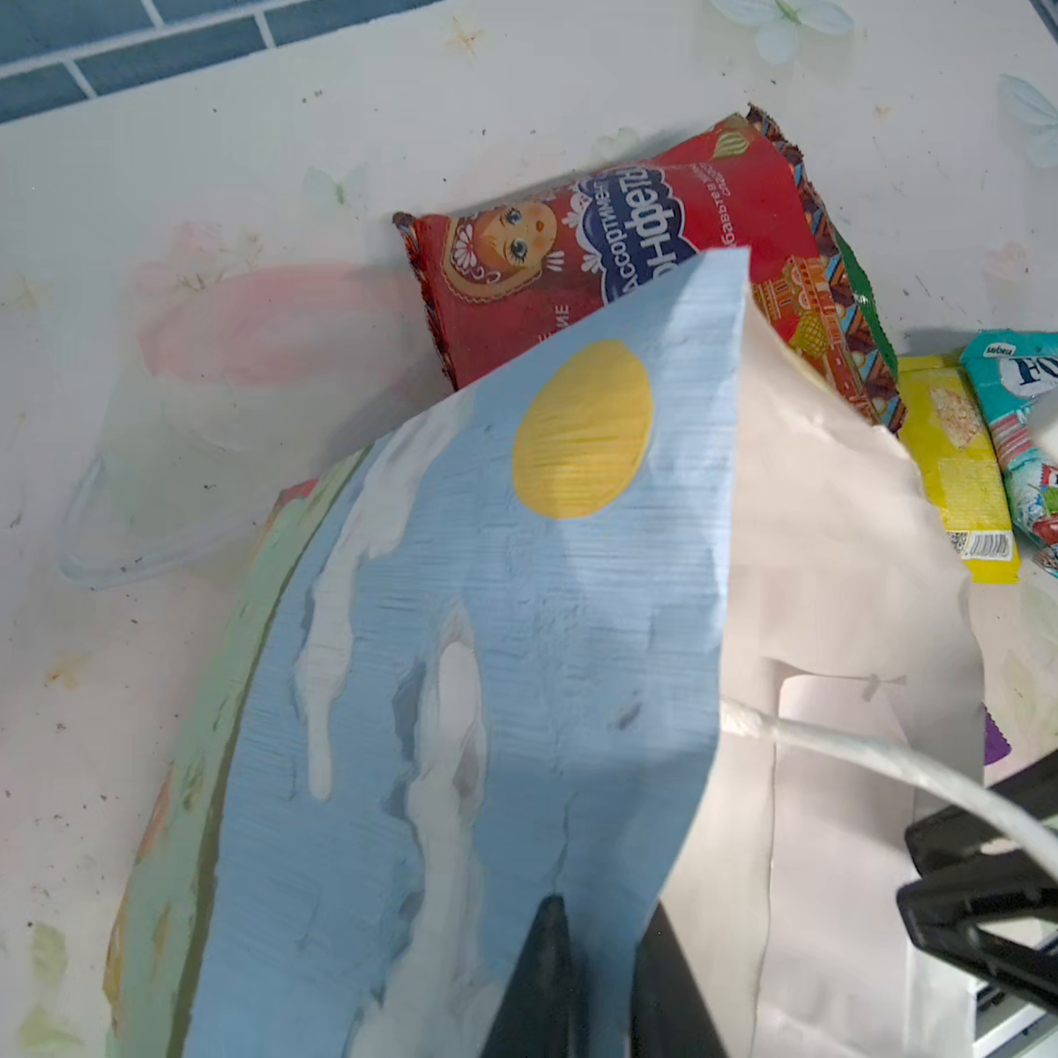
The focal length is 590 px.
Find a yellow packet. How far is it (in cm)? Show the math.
Location: (944, 435)
Edge pixels: (912, 357), (1003, 583)
Size in pixels = sqrt((1003 - 912)**2 + (583 - 357)**2) = 244 px
Physical size ~ 14.8 cm
Depth = focal length * physical size / size in pixels = 590 * 14.8 / 244 = 35.8 cm
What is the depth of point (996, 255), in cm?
44.2
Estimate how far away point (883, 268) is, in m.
0.427
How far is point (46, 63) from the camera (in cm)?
37.3
